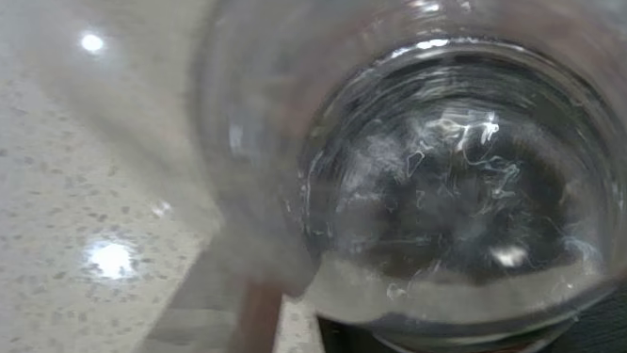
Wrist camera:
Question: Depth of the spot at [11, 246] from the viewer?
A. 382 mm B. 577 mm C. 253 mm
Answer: C

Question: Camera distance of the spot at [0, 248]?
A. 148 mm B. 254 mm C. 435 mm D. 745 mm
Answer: B

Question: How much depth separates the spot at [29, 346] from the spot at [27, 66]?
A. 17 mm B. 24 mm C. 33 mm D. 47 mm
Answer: D

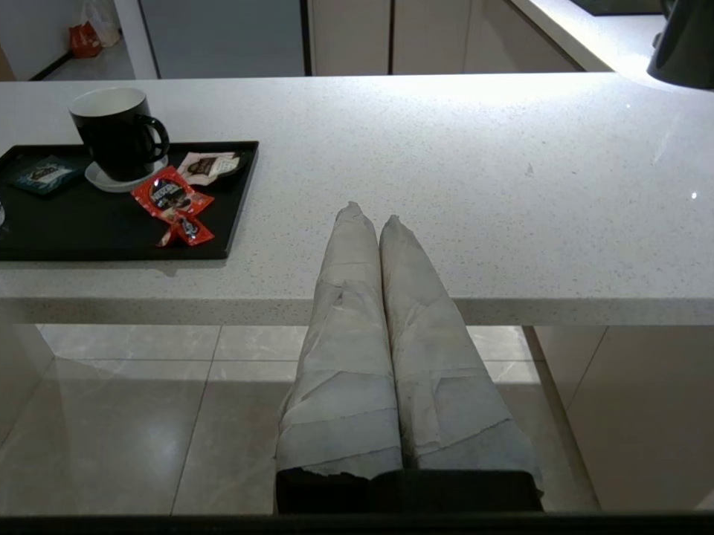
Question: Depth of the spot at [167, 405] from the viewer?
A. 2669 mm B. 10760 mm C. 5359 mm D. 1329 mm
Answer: D

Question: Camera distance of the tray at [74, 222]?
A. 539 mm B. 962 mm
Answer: A

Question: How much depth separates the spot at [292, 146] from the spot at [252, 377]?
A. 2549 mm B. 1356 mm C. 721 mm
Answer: C

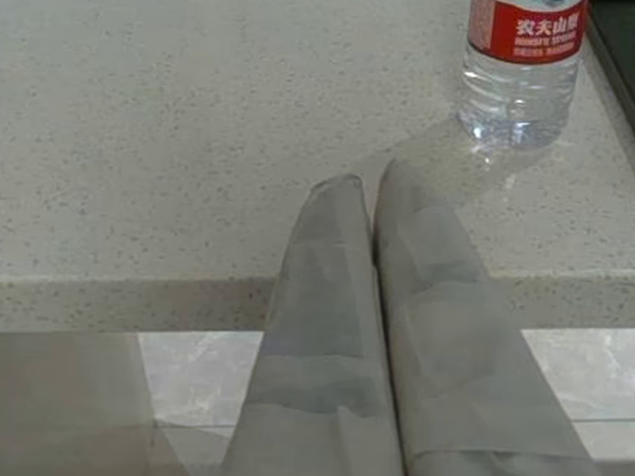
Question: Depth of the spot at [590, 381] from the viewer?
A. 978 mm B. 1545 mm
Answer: B

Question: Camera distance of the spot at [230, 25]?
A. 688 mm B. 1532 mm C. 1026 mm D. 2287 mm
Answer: A

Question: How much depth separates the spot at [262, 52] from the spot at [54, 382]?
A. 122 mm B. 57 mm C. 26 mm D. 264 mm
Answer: D

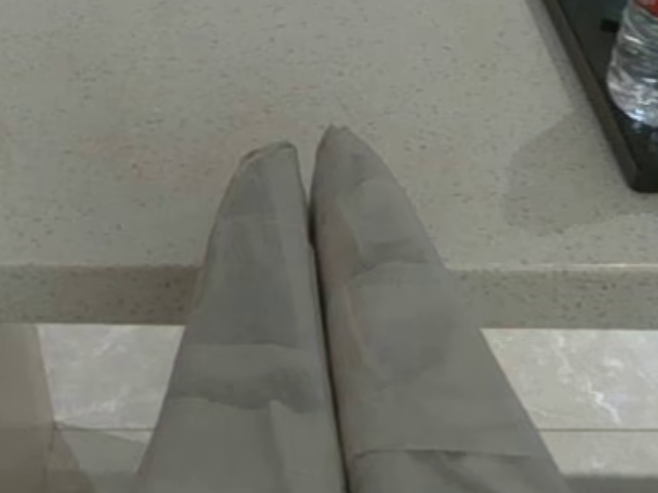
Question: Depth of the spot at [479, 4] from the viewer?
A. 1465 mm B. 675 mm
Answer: B

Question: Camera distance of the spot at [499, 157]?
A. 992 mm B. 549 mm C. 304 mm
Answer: B

